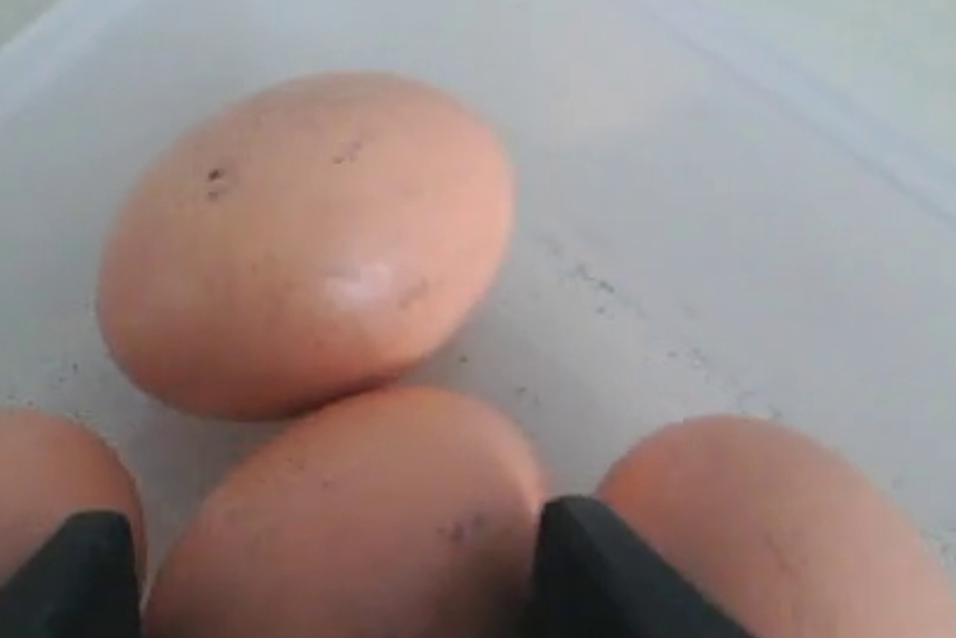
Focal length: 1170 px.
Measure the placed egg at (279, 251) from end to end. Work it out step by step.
Actual span ≈ 5.6 cm
Edges: (99, 314), (511, 171)
Span in the image = sqrt((511 - 99)^2 + (314 - 171)^2) = 436 px
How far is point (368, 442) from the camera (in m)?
0.12
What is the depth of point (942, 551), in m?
0.16
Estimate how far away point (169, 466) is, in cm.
16.6
